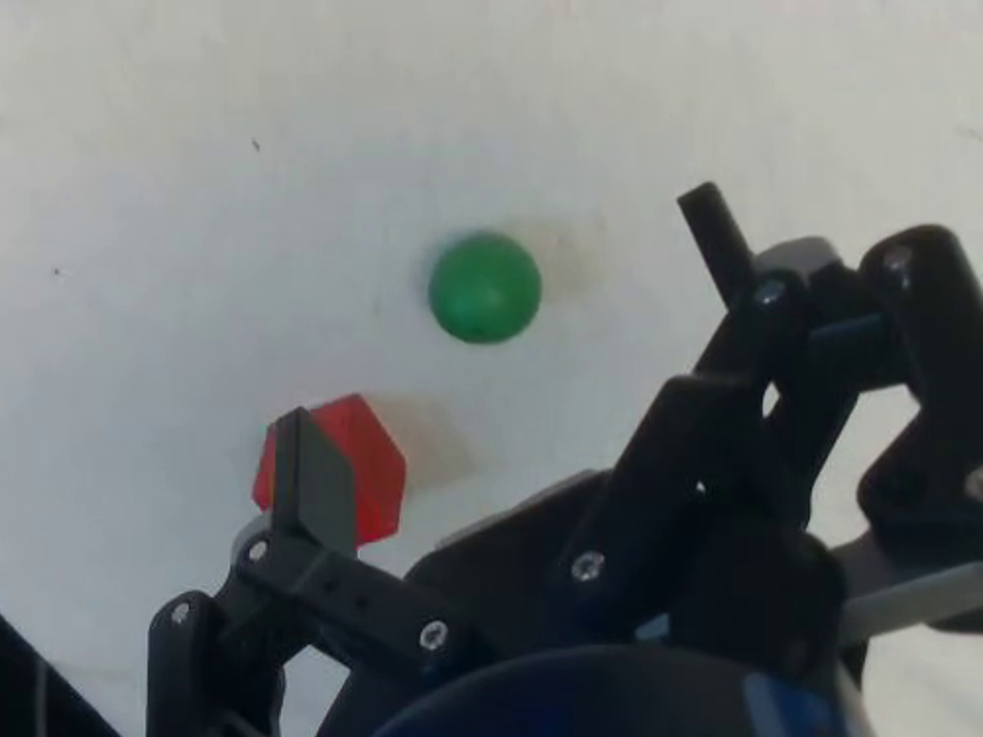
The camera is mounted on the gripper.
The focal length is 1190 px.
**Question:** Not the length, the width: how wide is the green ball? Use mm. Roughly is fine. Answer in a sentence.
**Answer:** In reality, the green ball is 43 millimetres wide.

